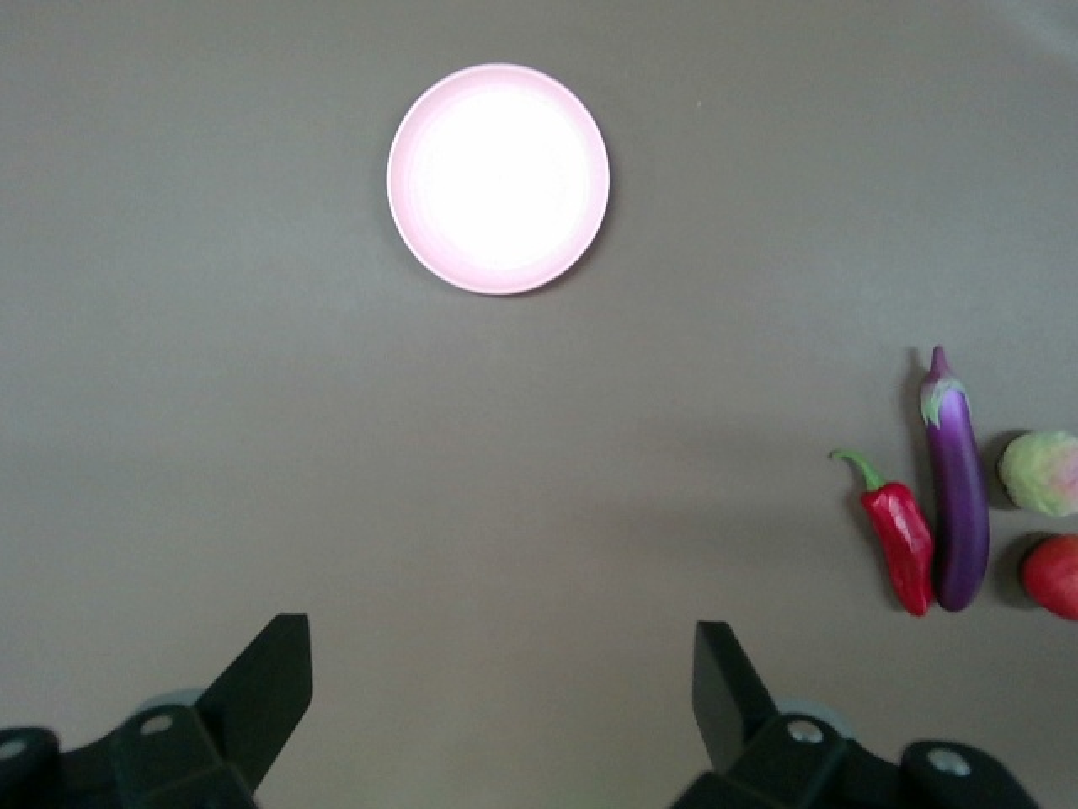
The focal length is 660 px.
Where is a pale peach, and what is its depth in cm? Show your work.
Location: (1043, 472)
Opposite edges: (1037, 432), (1037, 513)
Size in pixels = 513 - 432 = 81 px
Physical size: about 7.3 cm
Distance = focal length * physical size / size in pixels = 660 * 7.3 / 81 = 59.5 cm
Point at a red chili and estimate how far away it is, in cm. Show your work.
Location: (903, 543)
Opposite edges: (865, 459), (932, 602)
Size in pixels = sqrt((932 - 865)^2 + (602 - 459)^2) = 158 px
Physical size: about 15.2 cm
Distance = focal length * physical size / size in pixels = 660 * 15.2 / 158 = 63.5 cm
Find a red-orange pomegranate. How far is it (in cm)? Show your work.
Location: (1053, 575)
Opposite edges: (1049, 538), (1049, 610)
Size in pixels = 610 - 538 = 72 px
Physical size: about 6.5 cm
Distance = focal length * physical size / size in pixels = 660 * 6.5 / 72 = 59.6 cm
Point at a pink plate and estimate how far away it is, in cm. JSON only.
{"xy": [499, 179], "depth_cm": 59.6}
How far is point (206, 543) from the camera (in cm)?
65.2
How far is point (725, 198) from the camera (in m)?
0.60
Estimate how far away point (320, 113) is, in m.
0.60
